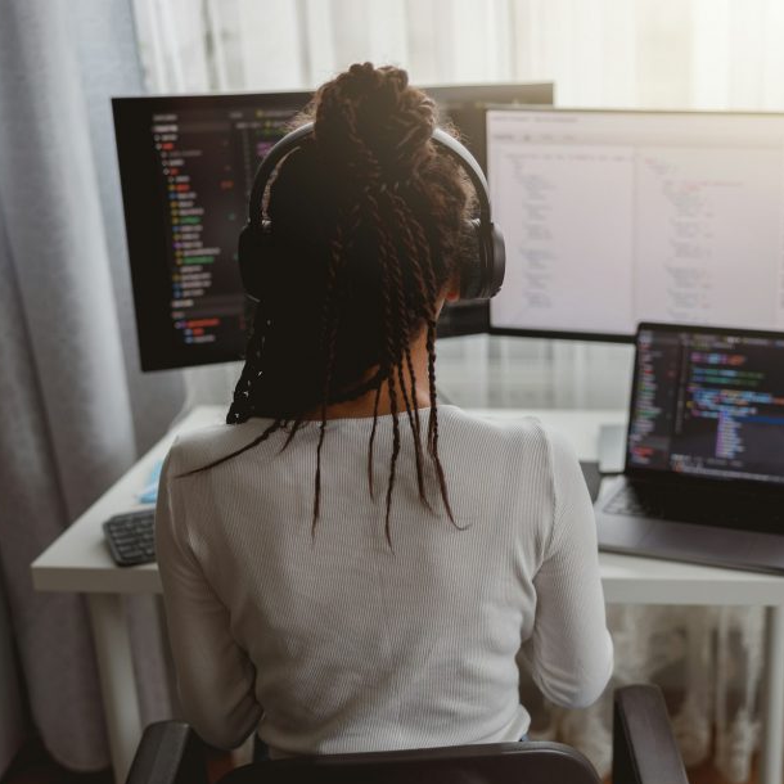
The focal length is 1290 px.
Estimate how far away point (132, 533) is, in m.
1.559
